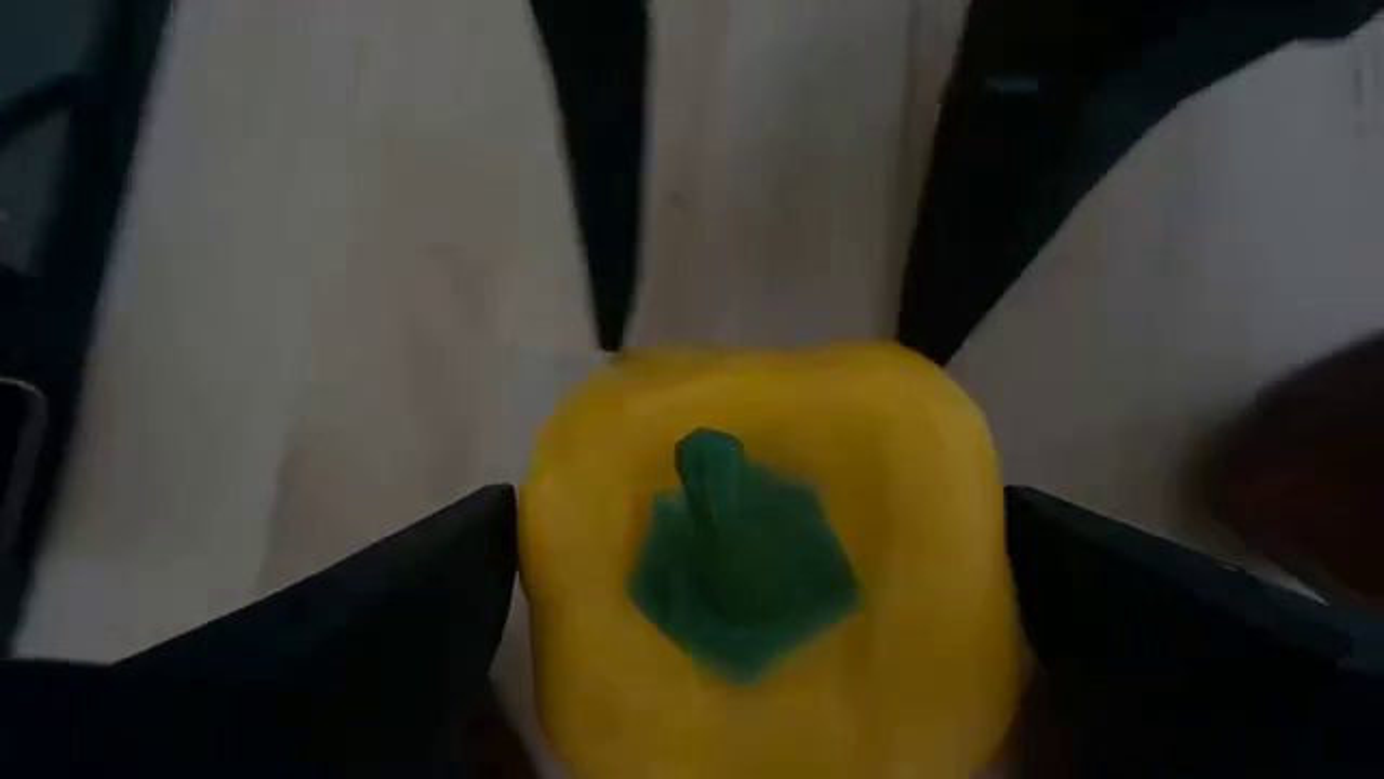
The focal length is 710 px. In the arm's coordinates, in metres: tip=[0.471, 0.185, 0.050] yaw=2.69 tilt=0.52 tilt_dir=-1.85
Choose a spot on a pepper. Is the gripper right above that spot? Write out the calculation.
Pepper: pixel (770, 587)
Where the gripper would land: (765, 513)
Error right in the picture ≈ 0.000 m
Error up in the picture ≈ -0.010 m
Picture right, in the arm's axes = (cos(yaw), sin(yaw)) = (cos(2.69), sin(2.69)) = (-0.900, 0.436)
Picture up, in the arm's axes = (-sin(yaw), cos(yaw)) = (-0.436, -0.900)
Move = error right × picture right + error up × picture up = 0.000 × (-0.900, 0.436) + (-0.010) × (-0.436, -0.900) = (0.004, 0.009) m
Target = tip + move = (0.471, 0.185) + (0.004, 0.009) = (0.475, 0.194) m
Distance to move = √(0.004² + 0.009²) = 0.010 m
Lined up (within 0.02 m)? 0.010 < 0.02, so yes
